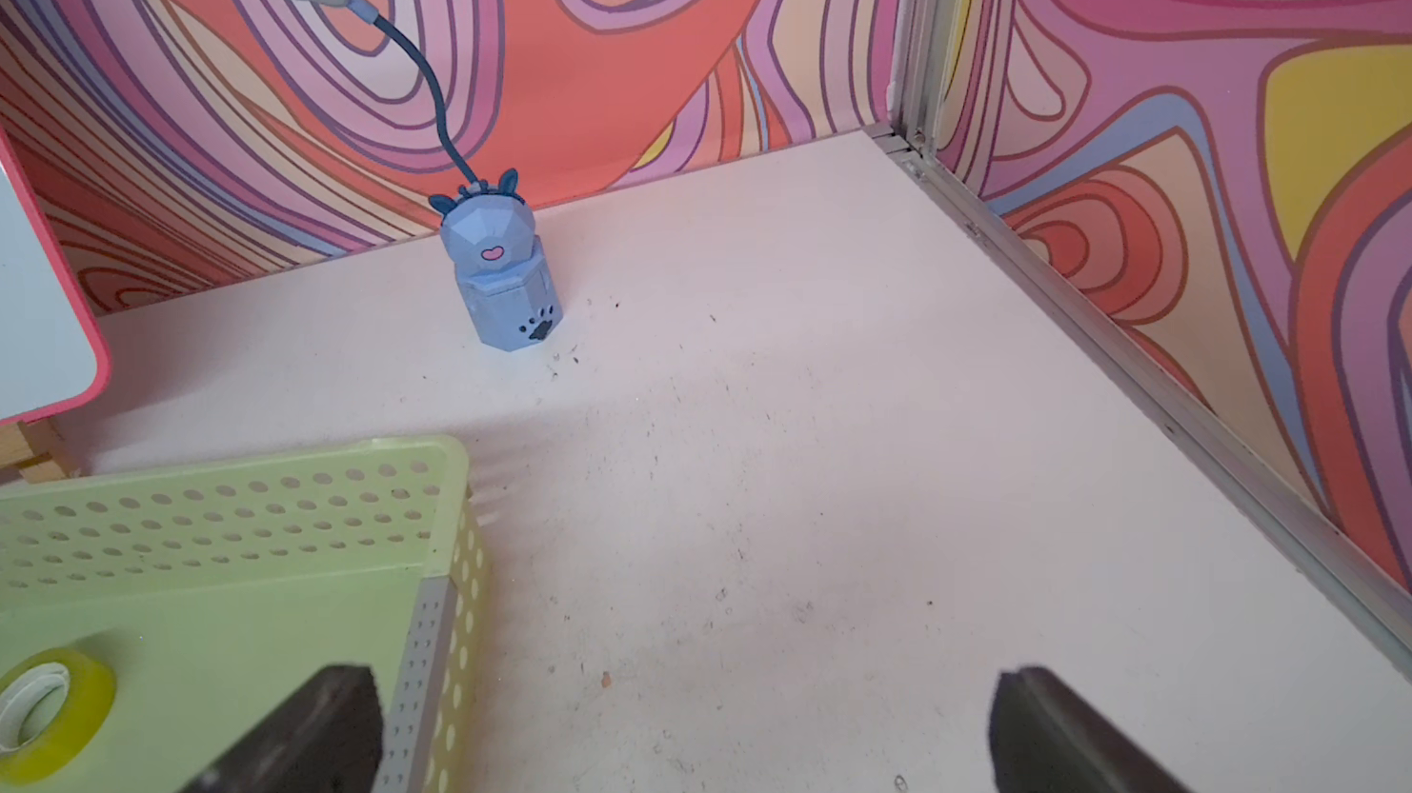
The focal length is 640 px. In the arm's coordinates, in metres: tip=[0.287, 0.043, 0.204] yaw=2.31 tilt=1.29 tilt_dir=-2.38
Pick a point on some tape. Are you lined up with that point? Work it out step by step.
Tape: at (5, 752)
Where the gripper would land if it went straight down: below the picture
Offset right in the picture ≈ -0.328 m
Offset up in the picture ≈ 0.056 m
Picture right, in the arm's axes = (cos(yaw), sin(yaw)) = (cos(2.31), sin(2.31)) = (-0.674, 0.739)
Picture up, in the arm's axes = (-sin(yaw), cos(yaw)) = (-0.739, -0.674)
Move = offset right · picture right + offset up · picture up = -0.328 · (-0.674, 0.739) + 0.056 · (-0.739, -0.674) = (0.180, -0.280) m
New position = tip + move = (0.287, 0.043) + (0.180, -0.280) = (0.467, -0.237) m
Length of the move = √(0.180² + (-0.280)²) = 0.333 m
Lined up (within 0.02 m)? 0.333 ≥ 0.02, so no
